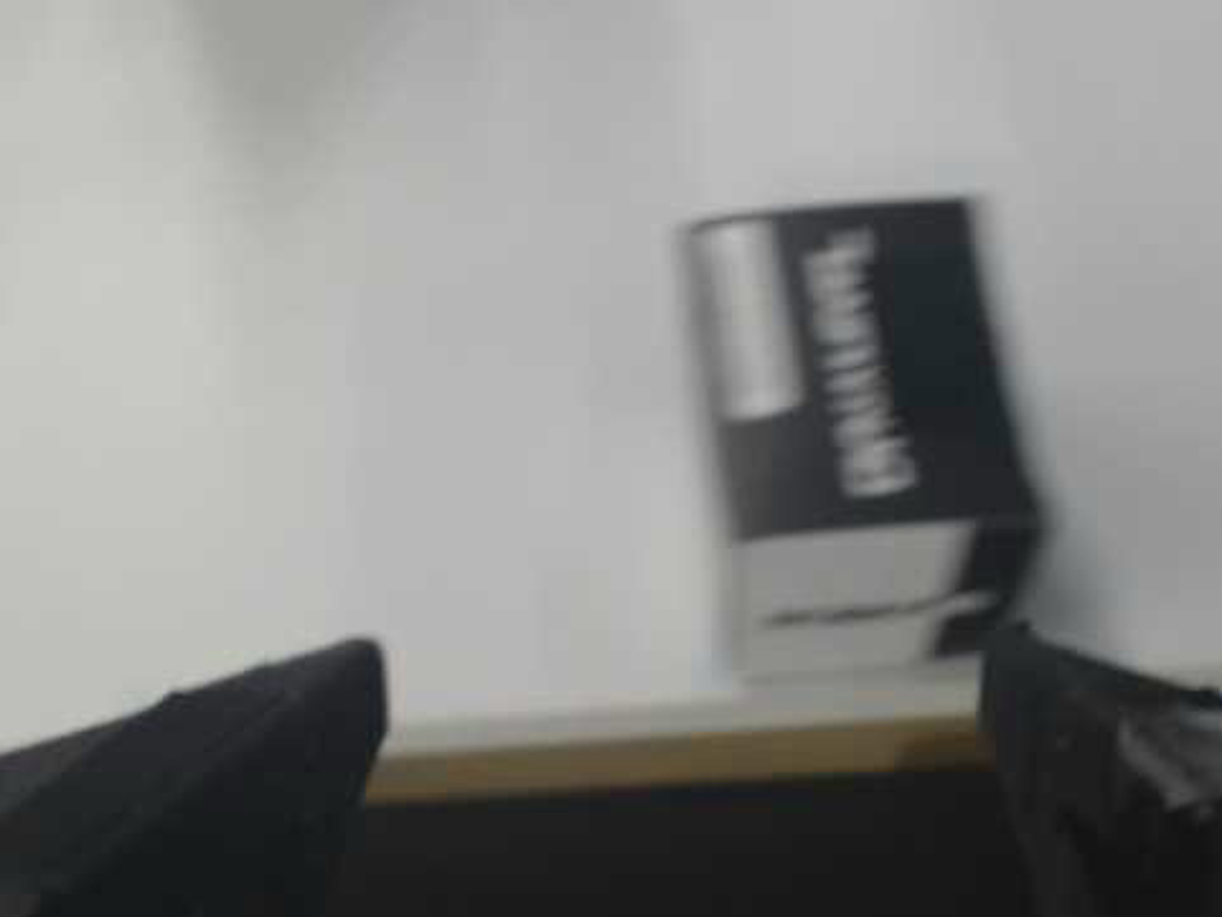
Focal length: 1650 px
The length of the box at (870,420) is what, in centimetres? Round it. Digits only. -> 8
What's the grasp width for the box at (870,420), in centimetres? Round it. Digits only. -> 5
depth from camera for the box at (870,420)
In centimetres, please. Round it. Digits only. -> 25
